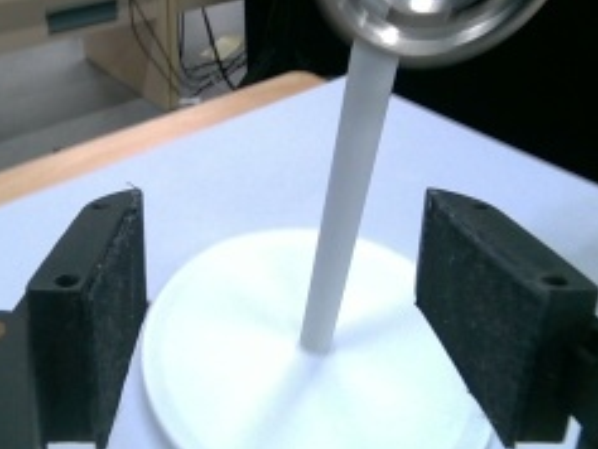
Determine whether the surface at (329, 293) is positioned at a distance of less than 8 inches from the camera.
Nope.
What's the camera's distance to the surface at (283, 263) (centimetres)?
Around 39.1 centimetres.
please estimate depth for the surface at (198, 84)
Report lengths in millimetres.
Around 1913 millimetres.
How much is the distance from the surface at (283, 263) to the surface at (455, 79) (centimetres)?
Around 97.6 centimetres.
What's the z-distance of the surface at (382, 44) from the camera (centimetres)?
Around 21.2 centimetres.
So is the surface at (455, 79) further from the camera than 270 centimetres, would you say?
Nope.
